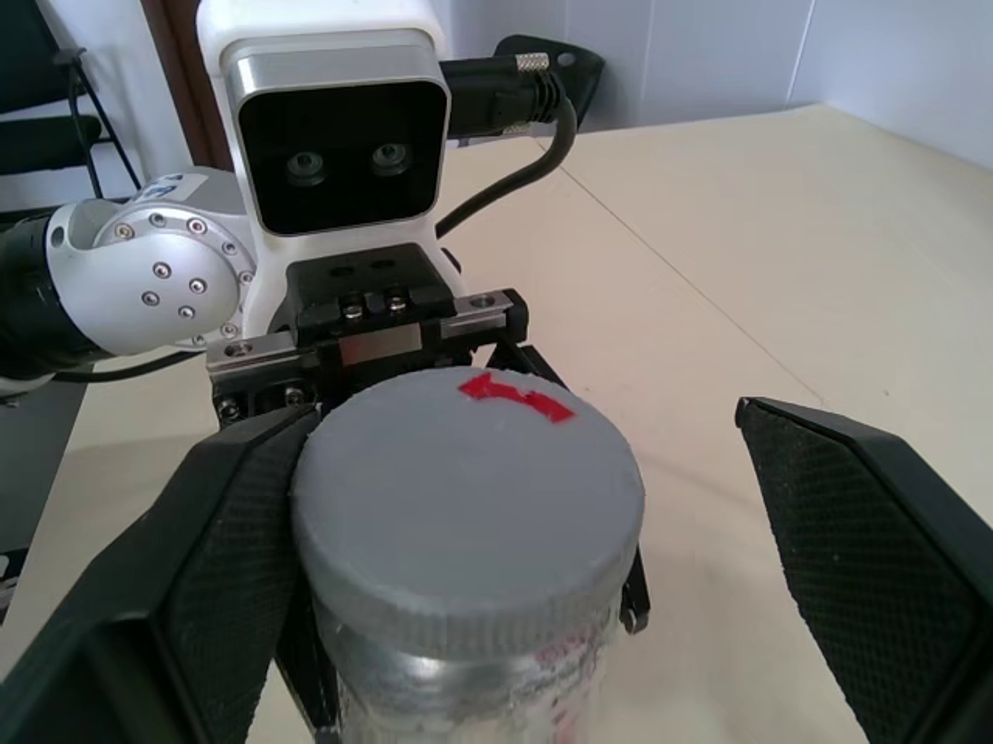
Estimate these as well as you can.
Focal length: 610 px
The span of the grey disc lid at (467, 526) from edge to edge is 4 cm.
